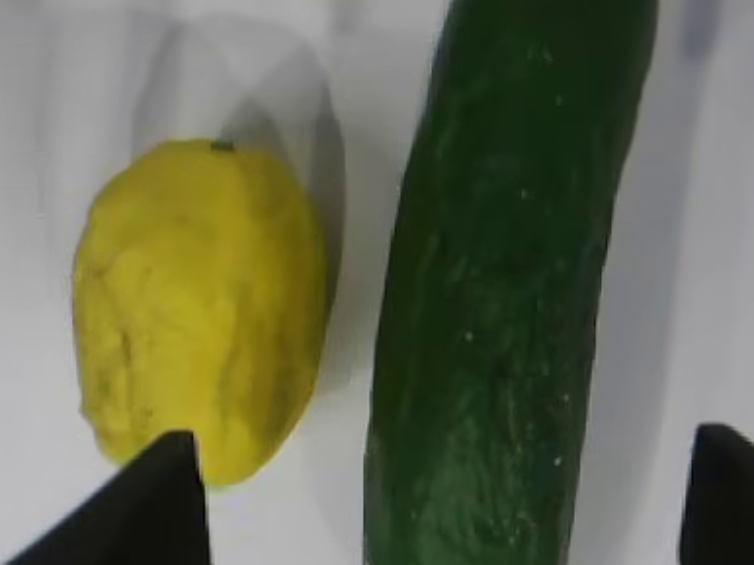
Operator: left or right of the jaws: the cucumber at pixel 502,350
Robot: I'm going with right.
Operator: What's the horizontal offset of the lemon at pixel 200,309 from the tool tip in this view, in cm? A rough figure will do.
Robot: It's 4 cm left.
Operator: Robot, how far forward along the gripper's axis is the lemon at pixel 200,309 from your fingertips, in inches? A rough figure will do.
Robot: 2 in from the fingertips.
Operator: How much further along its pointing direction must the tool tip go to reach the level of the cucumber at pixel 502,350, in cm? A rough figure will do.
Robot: Close to 4 cm.
